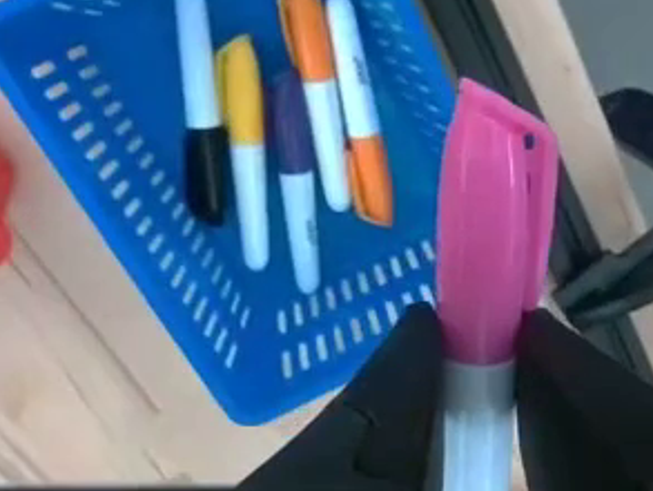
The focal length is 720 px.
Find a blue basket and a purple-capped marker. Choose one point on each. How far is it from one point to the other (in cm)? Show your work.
Blue basket: at (76, 39), depth ~ 24.0 cm
Purple-capped marker: at (288, 101), depth ~ 25.7 cm
Gap across the image ~ 7.1 cm
Depth gap = 25.7 - 24.0 = 1.7 cm
Total distance = sqrt(gap across the image**2 + depth gap**2) = sqrt(7.1**2 + 1.7**2) = 7.3 cm
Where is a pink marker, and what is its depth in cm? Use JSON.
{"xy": [502, 148], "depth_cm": 9.4}
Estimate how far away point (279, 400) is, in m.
0.246
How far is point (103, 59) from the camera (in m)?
0.249
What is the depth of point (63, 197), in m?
0.269
